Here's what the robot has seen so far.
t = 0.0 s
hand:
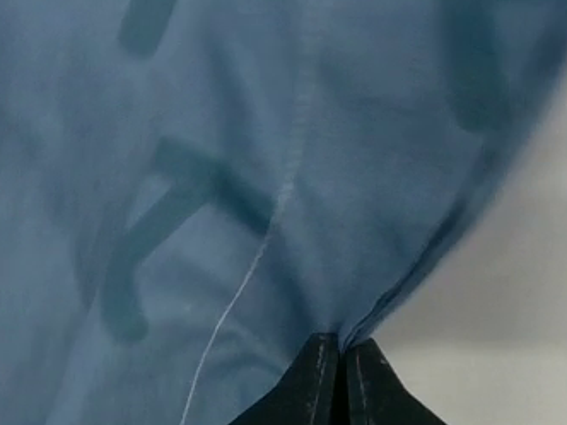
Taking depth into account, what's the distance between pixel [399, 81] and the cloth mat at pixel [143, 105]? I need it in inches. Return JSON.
{"estimate_in": 2.7}
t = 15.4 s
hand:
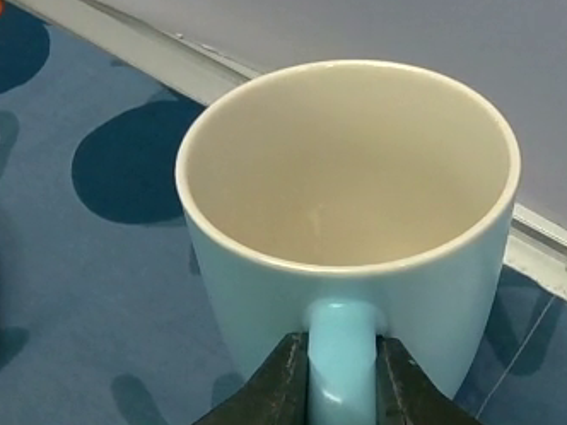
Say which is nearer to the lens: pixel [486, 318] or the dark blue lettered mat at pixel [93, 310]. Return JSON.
{"estimate": "pixel [486, 318]"}
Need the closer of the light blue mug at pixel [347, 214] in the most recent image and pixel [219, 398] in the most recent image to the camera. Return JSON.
{"estimate": "light blue mug at pixel [347, 214] in the most recent image"}
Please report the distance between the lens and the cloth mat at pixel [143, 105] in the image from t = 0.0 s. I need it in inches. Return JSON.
{"estimate_in": 7.2}
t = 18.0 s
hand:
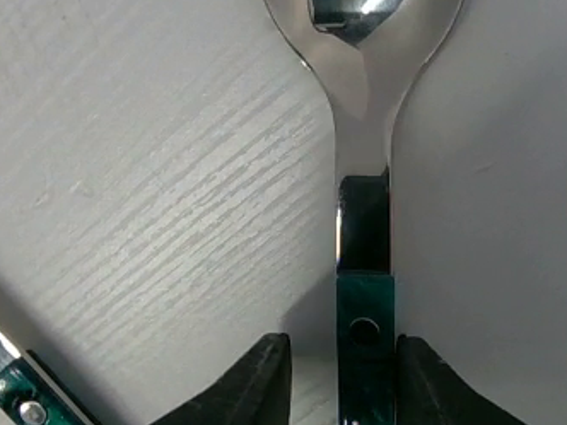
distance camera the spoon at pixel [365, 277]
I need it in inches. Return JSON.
{"estimate_in": 5.3}
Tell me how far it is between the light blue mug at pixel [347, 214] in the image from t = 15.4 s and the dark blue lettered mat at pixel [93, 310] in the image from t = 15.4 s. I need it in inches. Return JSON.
{"estimate_in": 4.6}
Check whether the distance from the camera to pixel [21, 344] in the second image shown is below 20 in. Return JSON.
{"estimate": true}
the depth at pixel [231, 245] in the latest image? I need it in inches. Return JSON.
{"estimate_in": 6.0}
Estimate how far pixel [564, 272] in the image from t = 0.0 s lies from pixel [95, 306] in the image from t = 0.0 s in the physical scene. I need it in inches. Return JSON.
{"estimate_in": 5.1}
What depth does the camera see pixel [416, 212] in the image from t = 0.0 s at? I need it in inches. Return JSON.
{"estimate_in": 6.9}
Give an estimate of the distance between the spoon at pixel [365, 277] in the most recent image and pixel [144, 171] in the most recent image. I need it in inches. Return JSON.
{"estimate_in": 2.2}
